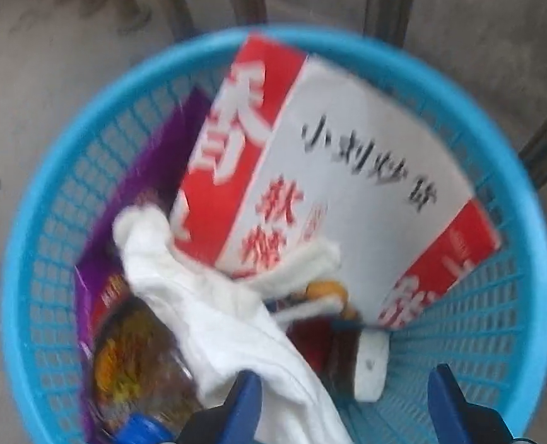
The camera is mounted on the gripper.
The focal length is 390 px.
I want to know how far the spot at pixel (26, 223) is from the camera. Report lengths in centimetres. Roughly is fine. Somewhere near 16 centimetres.
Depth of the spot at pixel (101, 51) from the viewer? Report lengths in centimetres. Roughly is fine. About 58 centimetres from the camera.
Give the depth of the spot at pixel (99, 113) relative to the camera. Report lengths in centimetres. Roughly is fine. 17 centimetres from the camera.
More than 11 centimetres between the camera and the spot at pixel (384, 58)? yep
